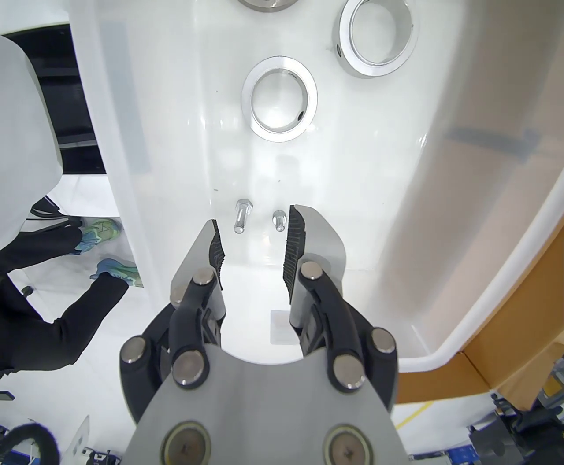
What distance is there between pixel (x=213, y=203) and the white bin @ (x=441, y=198)? Round it. Use a full sentence. Answer: The distance separating pixel (x=213, y=203) and the white bin @ (x=441, y=198) is roughly 7 inches.
what is distance of pixel (x=411, y=263) to the camera
Round it. Use a full sentence. Answer: The depth of pixel (x=411, y=263) is 7 inches.
Would pixel (x=354, y=70) be more than 3 inches from the camera in this shot? Reply YES or NO. Answer: YES
Given the white bin @ (x=441, y=198) and pixel (x=213, y=203), return the one farther from the camera. Use a full sentence. Answer: Of the white bin @ (x=441, y=198) and pixel (x=213, y=203), the more remote from the camera is pixel (x=213, y=203).
Estimate how far from the lens pixel (x=461, y=424) is. Round it. Use a full sentence. Answer: Pixel (x=461, y=424) is at a depth of 107 inches.
What margin of depth does pixel (x=51, y=91) have over pixel (x=490, y=117)? Round it. Use a full sentence. Answer: The depth gap between pixel (x=490, y=117) and the farther pixel (x=51, y=91) is 12 inches.
Find the distance between pixel (x=132, y=217) and the camera. Round it. Use a full sentence. Answer: The camera is separated from pixel (x=132, y=217) by 3 inches.
